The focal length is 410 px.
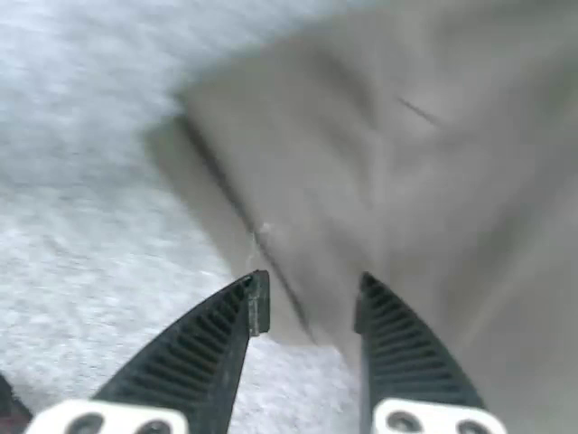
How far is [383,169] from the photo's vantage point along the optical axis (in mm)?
156

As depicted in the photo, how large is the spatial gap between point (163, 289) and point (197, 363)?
0.105 meters

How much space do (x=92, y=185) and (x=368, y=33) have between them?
4.68 inches

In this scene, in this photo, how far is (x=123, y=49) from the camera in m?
0.139

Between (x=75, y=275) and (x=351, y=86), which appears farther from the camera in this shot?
(x=75, y=275)

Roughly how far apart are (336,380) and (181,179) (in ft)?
0.428

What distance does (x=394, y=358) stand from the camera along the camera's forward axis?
9.2cm

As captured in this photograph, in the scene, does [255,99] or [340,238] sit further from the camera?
[340,238]

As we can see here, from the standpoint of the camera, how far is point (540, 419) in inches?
8.38

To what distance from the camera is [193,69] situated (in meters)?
0.141

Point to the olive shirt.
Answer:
(433, 163)

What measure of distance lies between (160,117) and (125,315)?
0.101 metres

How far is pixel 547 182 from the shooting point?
0.156m

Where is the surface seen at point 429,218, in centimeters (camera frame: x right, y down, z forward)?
(5.3, 0.0, 16.5)

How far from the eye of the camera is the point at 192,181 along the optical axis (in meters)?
0.161

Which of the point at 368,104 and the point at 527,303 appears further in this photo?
the point at 527,303

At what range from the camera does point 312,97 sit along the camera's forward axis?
0.144 m

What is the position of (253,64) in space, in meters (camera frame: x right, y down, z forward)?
(-0.015, -0.052, 0.140)
